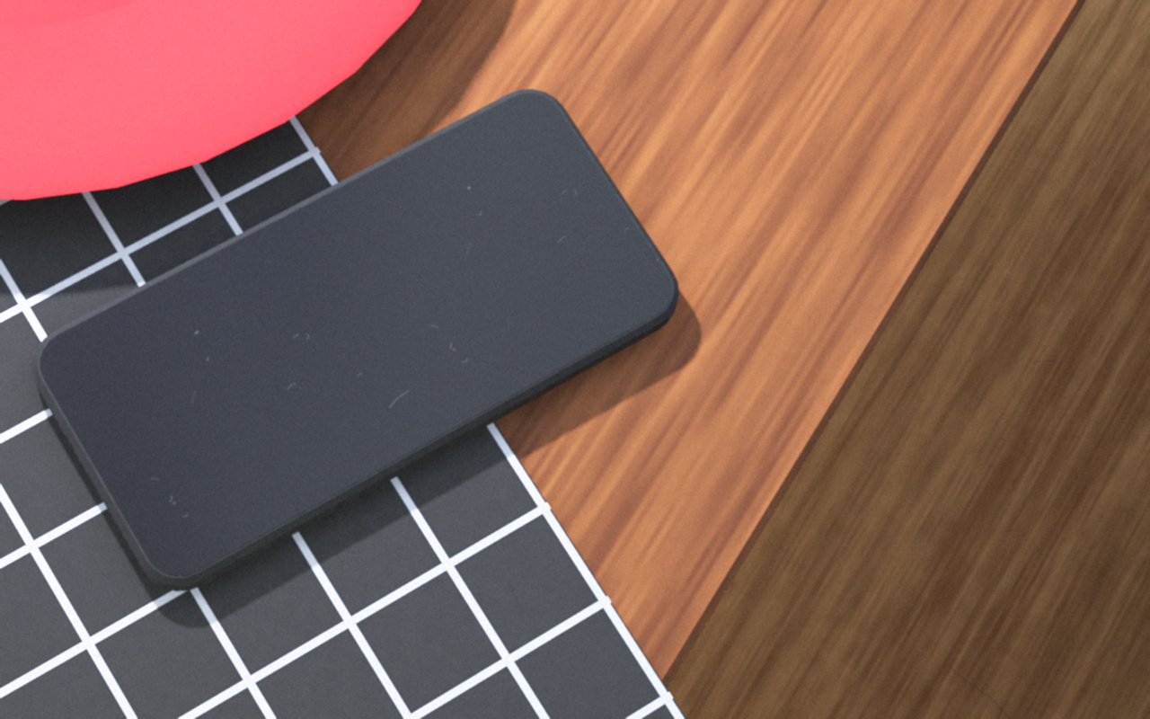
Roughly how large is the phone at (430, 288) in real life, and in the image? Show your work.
Actual span ≈ 14.9 cm
Edge pixels: (90, 479), (615, 185)
Span in the image = √((615 − 90)² + (479 − 185)²) = 602 px
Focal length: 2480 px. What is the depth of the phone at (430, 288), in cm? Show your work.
Depth = focal length × actual span ÷ span in the image = 2480 × 14.9 ÷ 602 = 61.4 cm
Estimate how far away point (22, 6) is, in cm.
63.2
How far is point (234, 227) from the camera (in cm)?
62.1
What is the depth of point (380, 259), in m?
0.613
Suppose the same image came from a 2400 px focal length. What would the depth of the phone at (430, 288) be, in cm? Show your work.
Depth = focal length × actual span ÷ span in the image = 2400 × 14.9 ÷ 602 = 59.4 cm
